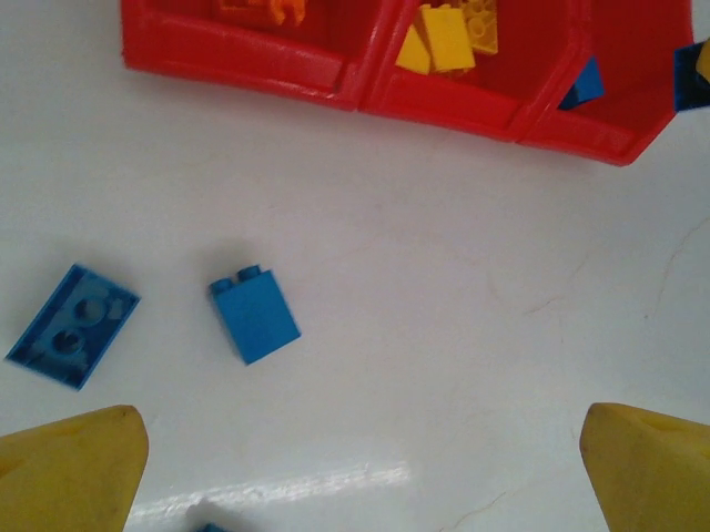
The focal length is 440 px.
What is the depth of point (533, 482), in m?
0.326
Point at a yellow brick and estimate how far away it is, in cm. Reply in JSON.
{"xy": [442, 24], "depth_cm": 26.9}
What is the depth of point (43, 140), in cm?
20.8
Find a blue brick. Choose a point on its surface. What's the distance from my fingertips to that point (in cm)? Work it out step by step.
Where the fingertips would meet: at (362, 427), depth ≈ 9.4 cm
Blue brick: at (691, 85), depth ≈ 21.5 cm
Forward = object depth − fingertip depth = 21.5 − 9.4 = 12.1 cm
Right of the fingertips ≈ 16.6 cm
Down from the fingertips ≈ -12.4 cm
Total distance = √(forward² + right² + down²) = √(12.1² + 16.6² + (-12.4)²) = 24.0 cm
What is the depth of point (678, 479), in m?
0.067
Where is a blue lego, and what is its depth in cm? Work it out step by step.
Position in the image: (72, 331)
Opposite edges: (43, 373), (106, 278)
Apparent span = √((106 − 43)² + (373 − 278)²) = 114 px
Physical span ≈ 4.7 cm
Depth = focal length × physical span ÷ apparent span = 440 × 4.7 ÷ 114 = 18.1 cm
